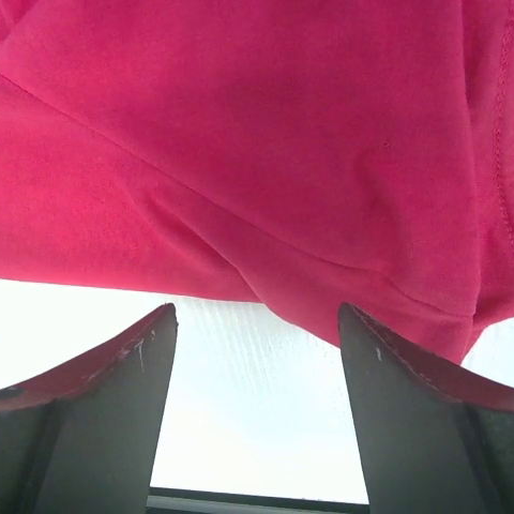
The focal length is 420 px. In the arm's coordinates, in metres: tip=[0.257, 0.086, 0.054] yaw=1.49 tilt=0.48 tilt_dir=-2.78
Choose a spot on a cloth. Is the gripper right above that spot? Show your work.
Cloth: pixel (300, 157)
Spot straight below the gripper: (279, 262)
Gap right in the image ≈ 0.007 m
Gap up in the image ≈ 0.045 m
Image right, in the arm's axes = (cos(yaw), sin(yaw)) = (cos(1.49), sin(1.49)) = (0.081, 0.997)
Image up, in the arm's axes = (-sin(yaw), cos(yaw)) = (-0.997, 0.081)
Move = gap right × image right + gap up × image up = 0.007 × (0.081, 0.997) + 0.045 × (-0.997, 0.081) = (-0.044, 0.011) m
Goal = tip + move = (0.257, 0.086) + (-0.044, 0.011) = (0.213, 0.097) m
Distance to move = √((-0.044)² + 0.011²) = 0.045 m
Lined up (within 0.02 m)? 0.045 ≥ 0.02, so no
